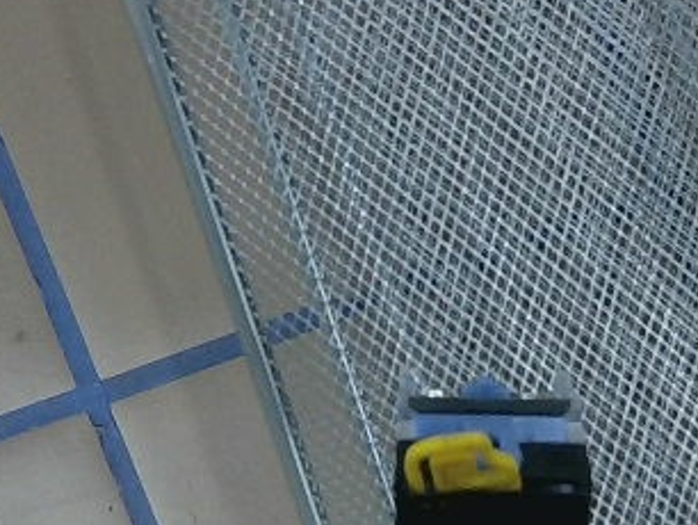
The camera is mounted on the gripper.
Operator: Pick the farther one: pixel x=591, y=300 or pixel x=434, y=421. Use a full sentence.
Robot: Out of pixel x=591, y=300 and pixel x=434, y=421, the one further from the camera is pixel x=591, y=300.
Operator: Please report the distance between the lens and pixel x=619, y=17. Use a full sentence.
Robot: The range from the camera to pixel x=619, y=17 is 0.358 meters.
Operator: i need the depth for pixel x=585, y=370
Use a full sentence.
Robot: Pixel x=585, y=370 sits 0.374 meters from the camera.
